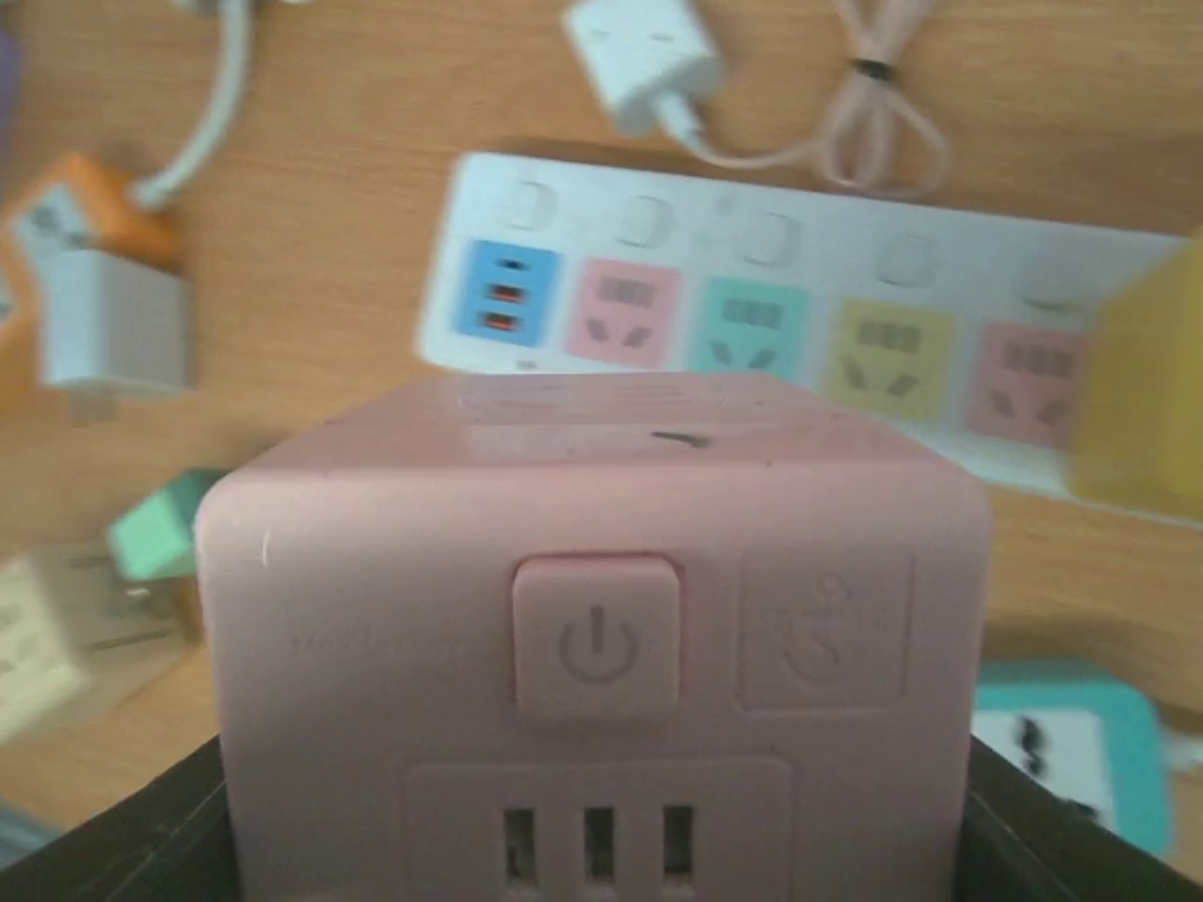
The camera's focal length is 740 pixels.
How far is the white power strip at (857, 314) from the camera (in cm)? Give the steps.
Actual size ≈ 20.9 cm
Endpoints: (442, 229), (1087, 362)
Size in pixels = √((1087 - 442)² + (362 - 229)²) = 659 px
Distance from the camera = focal length · actual size / size in pixels = 740 · 20.9 / 659 = 23.5 cm
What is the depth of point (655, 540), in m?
0.052
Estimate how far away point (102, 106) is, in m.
0.346
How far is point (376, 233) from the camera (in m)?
0.304
